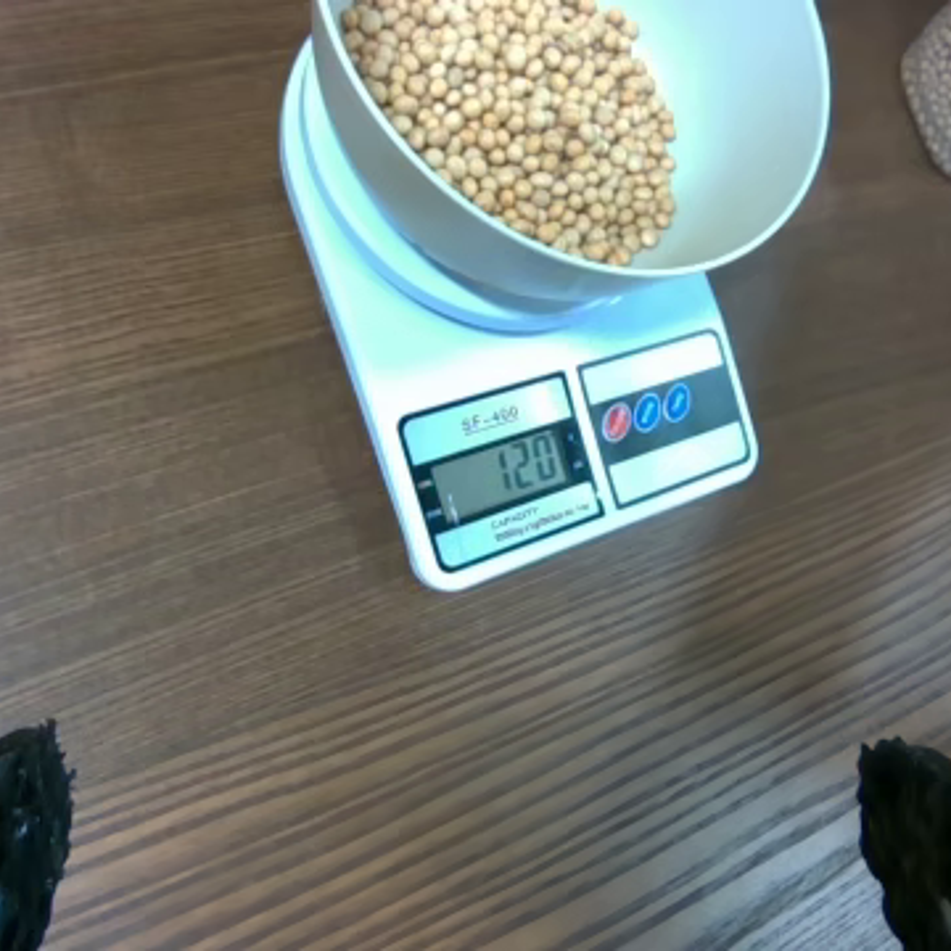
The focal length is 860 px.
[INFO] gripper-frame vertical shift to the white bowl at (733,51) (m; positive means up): +0.075
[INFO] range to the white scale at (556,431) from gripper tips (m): 0.221
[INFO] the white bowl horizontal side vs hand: right
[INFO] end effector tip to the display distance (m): 0.211
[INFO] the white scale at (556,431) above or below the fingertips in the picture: above
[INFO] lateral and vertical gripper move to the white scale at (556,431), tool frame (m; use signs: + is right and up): +0.025, -0.049
